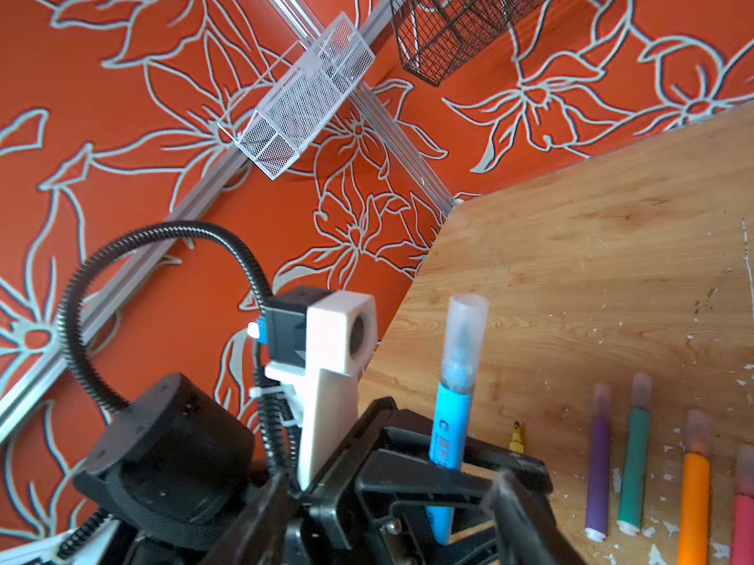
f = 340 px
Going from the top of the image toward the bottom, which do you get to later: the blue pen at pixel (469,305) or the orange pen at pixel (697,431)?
the orange pen

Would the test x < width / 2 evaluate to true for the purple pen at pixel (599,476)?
no

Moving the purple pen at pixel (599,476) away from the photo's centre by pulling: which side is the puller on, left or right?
right

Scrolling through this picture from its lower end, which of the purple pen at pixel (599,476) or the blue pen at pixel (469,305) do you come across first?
the purple pen

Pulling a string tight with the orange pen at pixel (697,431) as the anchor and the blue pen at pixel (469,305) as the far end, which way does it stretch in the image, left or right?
left

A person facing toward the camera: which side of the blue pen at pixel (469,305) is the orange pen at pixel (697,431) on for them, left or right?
left

